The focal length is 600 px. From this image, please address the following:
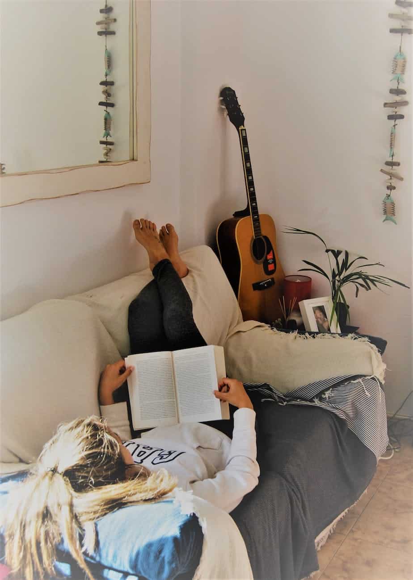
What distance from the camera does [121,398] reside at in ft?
5.40

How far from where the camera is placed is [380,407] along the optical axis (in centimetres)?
199

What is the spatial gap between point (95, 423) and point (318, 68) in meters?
1.87

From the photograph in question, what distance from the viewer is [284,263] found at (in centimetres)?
275

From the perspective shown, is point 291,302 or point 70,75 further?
point 291,302

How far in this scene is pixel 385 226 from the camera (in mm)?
2498

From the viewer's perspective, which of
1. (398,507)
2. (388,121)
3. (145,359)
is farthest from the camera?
(388,121)

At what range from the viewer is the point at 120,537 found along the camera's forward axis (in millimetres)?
1026

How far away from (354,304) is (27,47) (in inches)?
66.2

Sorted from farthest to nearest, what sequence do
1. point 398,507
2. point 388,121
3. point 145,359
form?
point 388,121 → point 398,507 → point 145,359

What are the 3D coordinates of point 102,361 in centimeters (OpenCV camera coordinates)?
(-29, 20, 166)

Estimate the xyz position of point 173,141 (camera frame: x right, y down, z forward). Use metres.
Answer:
(-0.13, -0.61, 2.44)

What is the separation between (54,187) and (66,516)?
989 millimetres

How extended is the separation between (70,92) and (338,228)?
132 cm

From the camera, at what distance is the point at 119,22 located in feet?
6.54

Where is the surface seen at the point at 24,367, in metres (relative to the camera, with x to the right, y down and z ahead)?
(-0.42, 0.18, 1.39)

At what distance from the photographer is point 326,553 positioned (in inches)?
71.5

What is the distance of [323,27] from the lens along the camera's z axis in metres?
2.46

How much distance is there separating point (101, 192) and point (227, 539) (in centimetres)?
128

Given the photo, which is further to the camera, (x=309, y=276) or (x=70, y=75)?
(x=309, y=276)

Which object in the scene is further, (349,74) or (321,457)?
(349,74)

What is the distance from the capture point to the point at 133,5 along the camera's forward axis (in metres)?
2.05

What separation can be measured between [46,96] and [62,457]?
103 cm
